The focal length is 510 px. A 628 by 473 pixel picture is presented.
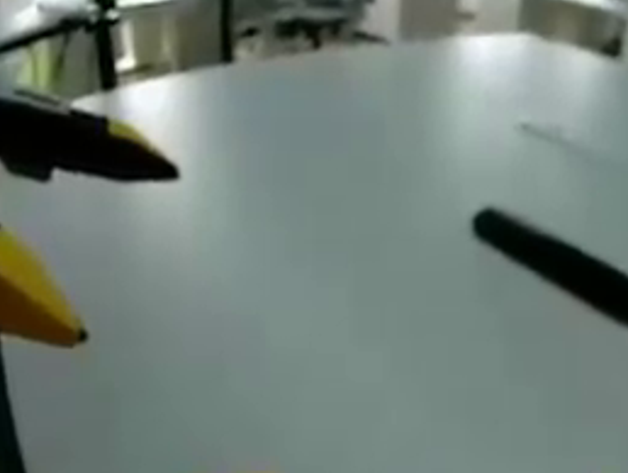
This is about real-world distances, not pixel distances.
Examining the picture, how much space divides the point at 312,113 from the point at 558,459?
1.617 feet

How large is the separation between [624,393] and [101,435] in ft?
0.938

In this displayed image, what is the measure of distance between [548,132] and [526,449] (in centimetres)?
45.3

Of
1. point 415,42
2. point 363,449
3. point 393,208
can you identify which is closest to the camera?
point 363,449

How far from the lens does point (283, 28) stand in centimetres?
287.3

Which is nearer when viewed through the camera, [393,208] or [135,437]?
[135,437]

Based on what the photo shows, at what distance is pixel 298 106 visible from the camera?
0.640m

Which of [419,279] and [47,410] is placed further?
[419,279]

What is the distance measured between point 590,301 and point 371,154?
0.269m

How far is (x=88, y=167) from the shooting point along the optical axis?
0.247m

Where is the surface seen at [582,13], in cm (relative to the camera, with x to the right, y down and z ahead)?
(162.4, -143.0, 269.9)

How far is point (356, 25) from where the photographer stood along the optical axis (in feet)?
10.063

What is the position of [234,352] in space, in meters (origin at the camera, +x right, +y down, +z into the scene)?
(-0.047, 0.066, 0.290)

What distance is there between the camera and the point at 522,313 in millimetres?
305

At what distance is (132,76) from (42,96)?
7.472 ft

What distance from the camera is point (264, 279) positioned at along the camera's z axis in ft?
1.140

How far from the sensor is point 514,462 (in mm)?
217

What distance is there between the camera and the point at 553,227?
0.390 metres

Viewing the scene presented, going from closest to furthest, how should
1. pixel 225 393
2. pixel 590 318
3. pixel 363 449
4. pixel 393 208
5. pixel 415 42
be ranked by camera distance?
pixel 363 449
pixel 225 393
pixel 590 318
pixel 393 208
pixel 415 42

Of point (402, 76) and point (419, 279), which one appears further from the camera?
point (402, 76)

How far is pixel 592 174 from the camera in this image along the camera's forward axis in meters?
0.473

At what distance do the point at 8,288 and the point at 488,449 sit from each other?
216 millimetres

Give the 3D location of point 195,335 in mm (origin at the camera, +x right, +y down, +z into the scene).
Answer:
(-73, 58, 303)
